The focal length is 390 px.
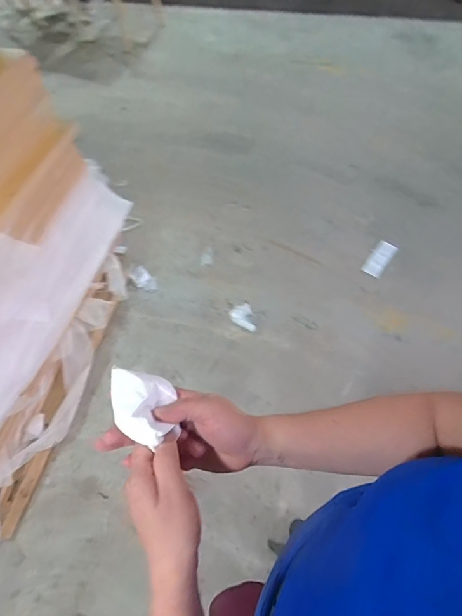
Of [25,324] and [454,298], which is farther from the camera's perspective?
[454,298]

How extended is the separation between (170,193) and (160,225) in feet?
0.96

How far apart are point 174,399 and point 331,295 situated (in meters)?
1.35

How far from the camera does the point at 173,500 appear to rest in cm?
31.4

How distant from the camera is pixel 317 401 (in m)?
1.43

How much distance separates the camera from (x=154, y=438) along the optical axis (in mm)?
328

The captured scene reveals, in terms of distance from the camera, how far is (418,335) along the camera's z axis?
151.9 cm

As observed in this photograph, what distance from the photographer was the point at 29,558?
4.003ft

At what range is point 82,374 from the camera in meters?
1.44

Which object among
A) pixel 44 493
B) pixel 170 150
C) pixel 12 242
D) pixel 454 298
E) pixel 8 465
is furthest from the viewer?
pixel 170 150

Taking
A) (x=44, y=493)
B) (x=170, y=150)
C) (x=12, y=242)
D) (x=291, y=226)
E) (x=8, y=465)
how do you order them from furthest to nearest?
(x=170, y=150) → (x=291, y=226) → (x=44, y=493) → (x=8, y=465) → (x=12, y=242)

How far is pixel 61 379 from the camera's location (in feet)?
4.50

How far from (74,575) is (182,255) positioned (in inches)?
48.87

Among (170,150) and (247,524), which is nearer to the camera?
(247,524)

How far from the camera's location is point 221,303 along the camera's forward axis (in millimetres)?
1655

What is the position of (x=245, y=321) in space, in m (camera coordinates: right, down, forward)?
(0.064, 0.056, 1.617)

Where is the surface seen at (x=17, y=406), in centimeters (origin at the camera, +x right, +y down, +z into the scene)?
(-63.0, 29.4, 117.3)

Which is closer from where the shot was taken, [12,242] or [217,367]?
[12,242]

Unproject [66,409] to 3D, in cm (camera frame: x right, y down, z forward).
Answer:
(-56.7, 35.2, 136.4)

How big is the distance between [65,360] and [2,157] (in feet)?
2.21

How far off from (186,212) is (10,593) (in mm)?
1585

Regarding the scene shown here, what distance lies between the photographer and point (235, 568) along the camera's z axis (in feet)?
3.77

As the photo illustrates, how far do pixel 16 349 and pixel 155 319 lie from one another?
1.919ft
